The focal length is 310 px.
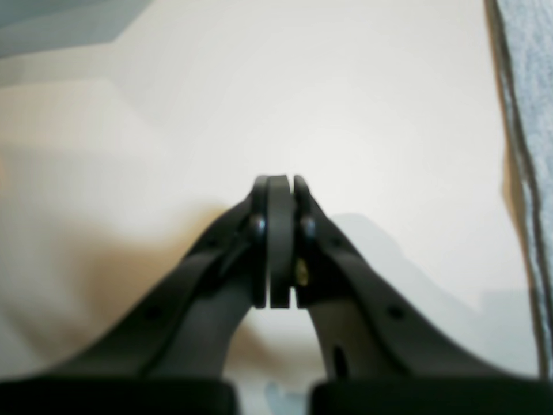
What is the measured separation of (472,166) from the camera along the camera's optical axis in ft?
0.459

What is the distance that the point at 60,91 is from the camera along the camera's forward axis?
28.2 cm

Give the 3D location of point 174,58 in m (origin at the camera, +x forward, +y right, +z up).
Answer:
(0.229, -0.074, 0.108)

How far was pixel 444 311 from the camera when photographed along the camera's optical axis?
14.0cm

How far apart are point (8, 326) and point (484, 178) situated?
0.383 metres

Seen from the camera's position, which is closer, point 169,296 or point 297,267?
point 169,296

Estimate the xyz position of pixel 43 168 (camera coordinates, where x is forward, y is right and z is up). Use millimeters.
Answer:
(280, -209, 35)

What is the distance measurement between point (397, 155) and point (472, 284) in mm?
67

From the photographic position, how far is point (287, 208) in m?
0.101

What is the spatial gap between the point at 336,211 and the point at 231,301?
0.092 metres

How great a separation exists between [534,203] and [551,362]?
0.209 ft

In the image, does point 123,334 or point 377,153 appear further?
point 377,153

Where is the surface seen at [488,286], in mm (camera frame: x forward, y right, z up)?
(133, 91, -34)

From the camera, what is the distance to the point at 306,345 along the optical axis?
0.168 meters

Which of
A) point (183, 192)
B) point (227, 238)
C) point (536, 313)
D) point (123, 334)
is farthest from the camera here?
point (183, 192)

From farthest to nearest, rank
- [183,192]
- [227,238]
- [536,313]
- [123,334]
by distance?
[183,192]
[536,313]
[227,238]
[123,334]

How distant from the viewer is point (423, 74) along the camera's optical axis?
0.500ft

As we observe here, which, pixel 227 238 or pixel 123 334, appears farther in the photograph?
pixel 227 238

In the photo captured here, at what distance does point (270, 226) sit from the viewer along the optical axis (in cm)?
9.8

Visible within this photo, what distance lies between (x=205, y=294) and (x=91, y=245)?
218 millimetres

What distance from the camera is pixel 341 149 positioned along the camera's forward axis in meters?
0.168

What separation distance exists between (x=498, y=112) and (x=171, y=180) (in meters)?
0.191

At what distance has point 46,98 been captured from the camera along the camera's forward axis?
0.952 feet
